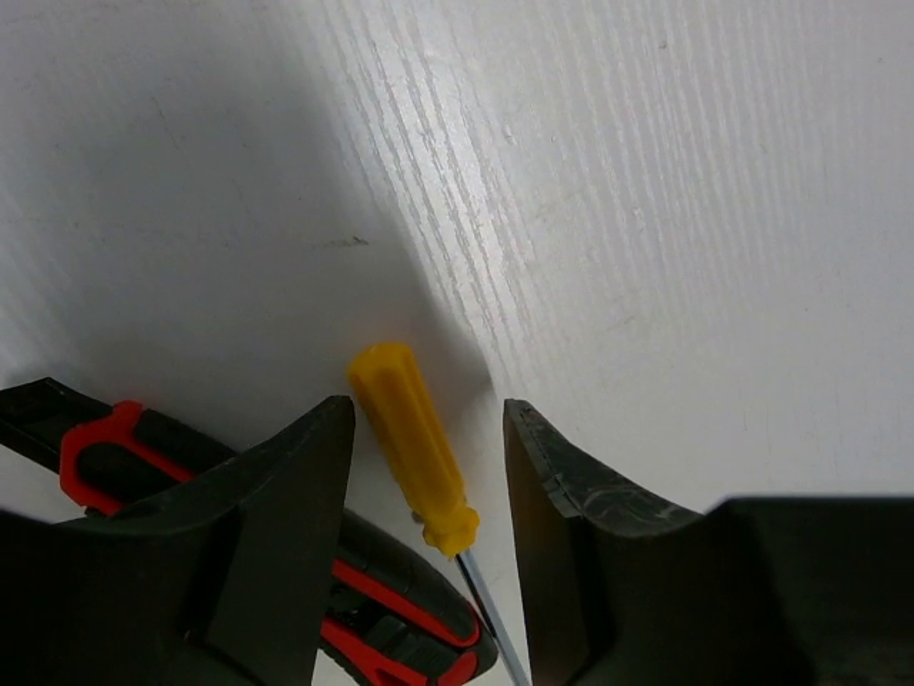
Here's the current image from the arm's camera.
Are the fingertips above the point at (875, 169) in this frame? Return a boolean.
False
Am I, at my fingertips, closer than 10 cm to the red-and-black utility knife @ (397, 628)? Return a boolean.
True
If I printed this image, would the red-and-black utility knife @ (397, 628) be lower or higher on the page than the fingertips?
Lower
